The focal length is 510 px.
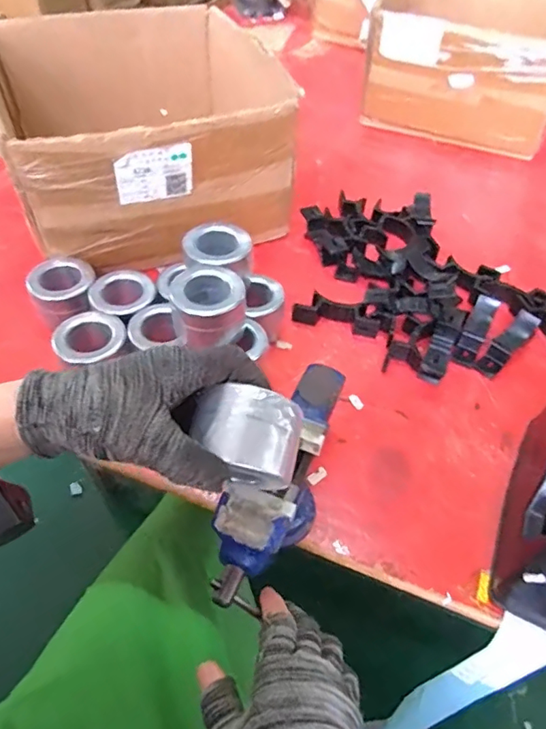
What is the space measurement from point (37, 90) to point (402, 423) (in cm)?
66.1

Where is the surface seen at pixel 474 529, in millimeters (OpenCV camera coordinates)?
(178, 145, 437)

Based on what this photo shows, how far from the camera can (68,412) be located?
0.924 ft

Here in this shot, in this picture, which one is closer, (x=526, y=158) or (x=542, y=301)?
(x=542, y=301)

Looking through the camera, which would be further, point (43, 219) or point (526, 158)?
point (526, 158)

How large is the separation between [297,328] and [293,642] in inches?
14.29

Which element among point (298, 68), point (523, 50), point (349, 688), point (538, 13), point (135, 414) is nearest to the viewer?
point (135, 414)

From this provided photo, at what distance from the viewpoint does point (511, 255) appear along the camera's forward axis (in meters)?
0.710

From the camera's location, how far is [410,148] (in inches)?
35.06

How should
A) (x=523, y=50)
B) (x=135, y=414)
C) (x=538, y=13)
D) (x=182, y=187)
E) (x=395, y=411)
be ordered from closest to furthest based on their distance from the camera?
1. (x=135, y=414)
2. (x=395, y=411)
3. (x=182, y=187)
4. (x=523, y=50)
5. (x=538, y=13)

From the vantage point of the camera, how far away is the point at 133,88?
2.601ft

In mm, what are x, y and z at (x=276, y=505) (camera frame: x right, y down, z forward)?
(2, 98, 349)

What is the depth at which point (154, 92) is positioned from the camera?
80.7 centimetres

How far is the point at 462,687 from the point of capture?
44.7 centimetres

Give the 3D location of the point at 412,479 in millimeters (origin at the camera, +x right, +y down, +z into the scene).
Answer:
(133, 109, 474)

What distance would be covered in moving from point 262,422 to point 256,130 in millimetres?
400

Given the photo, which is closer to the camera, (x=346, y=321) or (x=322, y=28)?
(x=346, y=321)

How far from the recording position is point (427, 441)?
0.501 m

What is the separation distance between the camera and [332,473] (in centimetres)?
47.8

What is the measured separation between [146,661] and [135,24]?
80.6 centimetres

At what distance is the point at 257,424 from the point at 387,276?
39.4 cm

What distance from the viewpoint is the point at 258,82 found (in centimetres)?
82.5

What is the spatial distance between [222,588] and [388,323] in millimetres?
359
